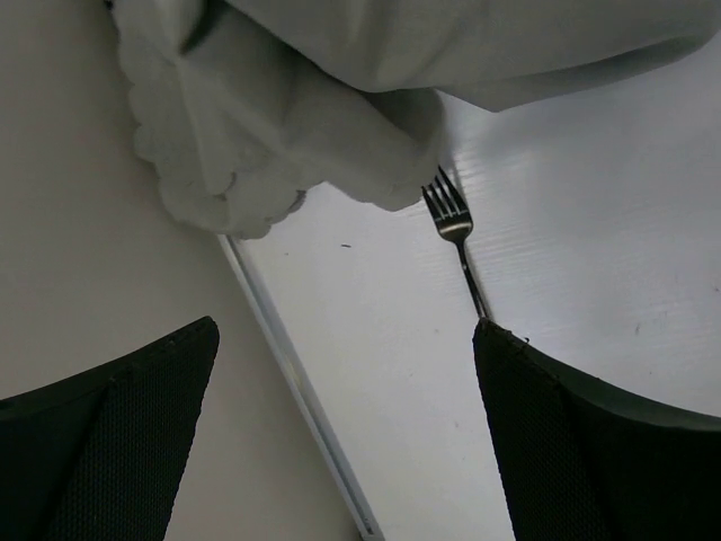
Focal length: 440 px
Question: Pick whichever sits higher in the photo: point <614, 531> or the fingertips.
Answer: the fingertips

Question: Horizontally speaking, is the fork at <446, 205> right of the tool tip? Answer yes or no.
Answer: yes

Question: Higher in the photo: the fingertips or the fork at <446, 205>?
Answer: the fork at <446, 205>

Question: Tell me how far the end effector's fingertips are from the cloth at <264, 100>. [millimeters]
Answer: 104 millimeters

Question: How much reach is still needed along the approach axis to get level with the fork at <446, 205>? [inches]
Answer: 6.1 inches

